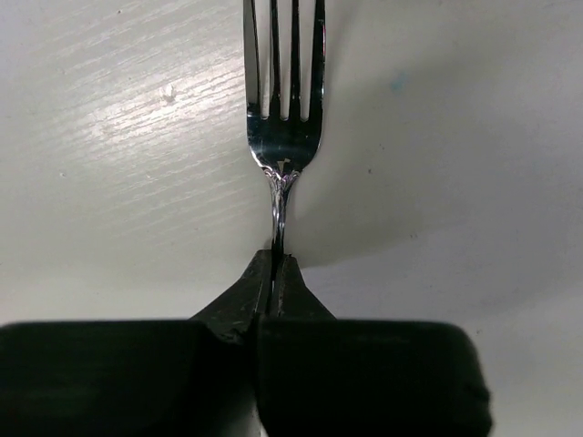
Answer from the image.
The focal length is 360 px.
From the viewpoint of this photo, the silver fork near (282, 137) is 12.8 centimeters away.
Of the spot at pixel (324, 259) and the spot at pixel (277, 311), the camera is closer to the spot at pixel (277, 311).
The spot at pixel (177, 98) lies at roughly 12.6 centimeters from the camera.
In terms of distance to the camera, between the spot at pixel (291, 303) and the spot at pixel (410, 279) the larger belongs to the spot at pixel (410, 279).
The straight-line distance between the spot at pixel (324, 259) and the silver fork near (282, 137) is 5.5 centimeters.
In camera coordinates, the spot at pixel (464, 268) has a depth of 15.1 centimeters.
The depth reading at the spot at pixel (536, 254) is 14.7 centimeters.
